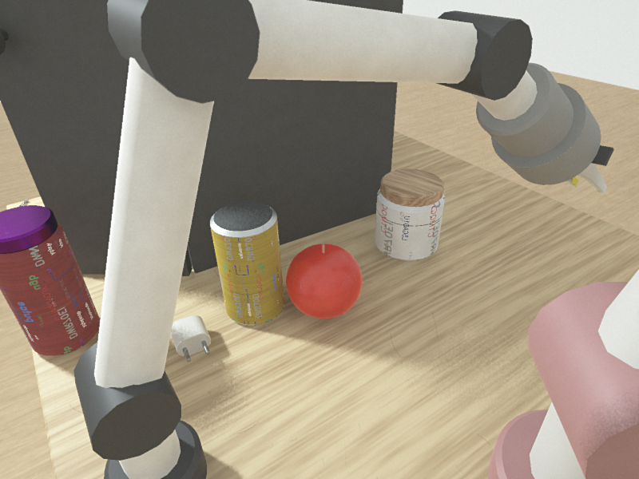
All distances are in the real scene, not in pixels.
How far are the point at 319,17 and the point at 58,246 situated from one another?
1.061 ft

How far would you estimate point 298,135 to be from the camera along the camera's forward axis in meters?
0.546

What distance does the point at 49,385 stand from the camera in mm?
430

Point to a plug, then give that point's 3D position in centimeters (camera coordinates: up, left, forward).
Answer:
[190, 336], at (-9.6, 12.7, 44.6)

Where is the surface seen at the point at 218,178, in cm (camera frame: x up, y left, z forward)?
(7.0, 11.7, 52.0)

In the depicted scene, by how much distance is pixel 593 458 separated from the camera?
22.6 cm

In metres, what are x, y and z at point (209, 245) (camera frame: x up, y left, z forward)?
(-0.007, 0.136, 0.558)

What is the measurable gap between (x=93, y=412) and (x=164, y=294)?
83 mm

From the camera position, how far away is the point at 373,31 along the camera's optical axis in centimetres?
24.9

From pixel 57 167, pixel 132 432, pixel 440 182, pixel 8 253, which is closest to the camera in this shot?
pixel 132 432

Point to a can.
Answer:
(248, 261)

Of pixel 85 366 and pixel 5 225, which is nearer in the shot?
pixel 85 366

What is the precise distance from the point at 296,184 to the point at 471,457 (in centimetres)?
36.2

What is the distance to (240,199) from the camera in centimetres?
54.9

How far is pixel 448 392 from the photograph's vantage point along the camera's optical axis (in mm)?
413

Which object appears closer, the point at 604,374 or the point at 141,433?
the point at 604,374

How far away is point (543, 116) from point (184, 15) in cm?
29.3

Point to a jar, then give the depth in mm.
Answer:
(409, 214), 535 mm

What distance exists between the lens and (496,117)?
0.382 metres

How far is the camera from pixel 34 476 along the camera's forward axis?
48.82 inches
